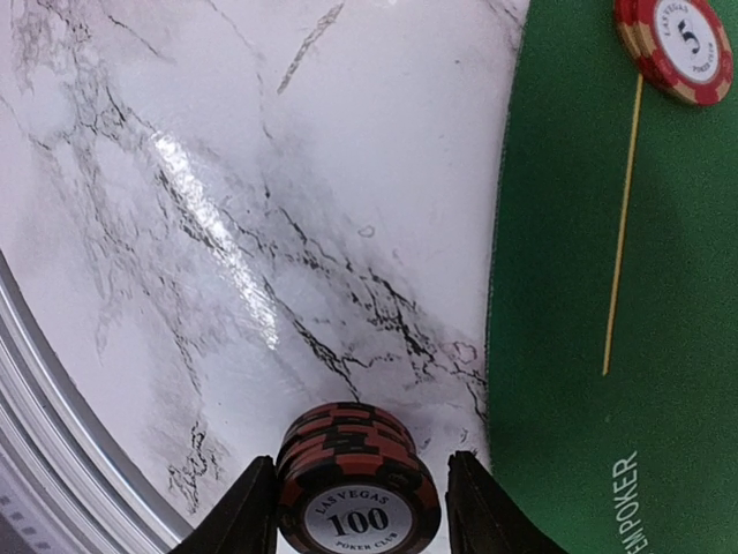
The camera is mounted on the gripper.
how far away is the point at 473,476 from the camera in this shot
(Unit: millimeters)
78 mm.
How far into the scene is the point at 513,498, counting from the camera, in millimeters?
108 mm.
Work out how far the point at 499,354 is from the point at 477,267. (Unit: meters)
0.024 m.
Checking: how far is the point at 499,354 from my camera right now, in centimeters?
9.9 cm.
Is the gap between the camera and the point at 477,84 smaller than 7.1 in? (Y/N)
Y.
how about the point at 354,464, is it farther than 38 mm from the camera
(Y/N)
Y.
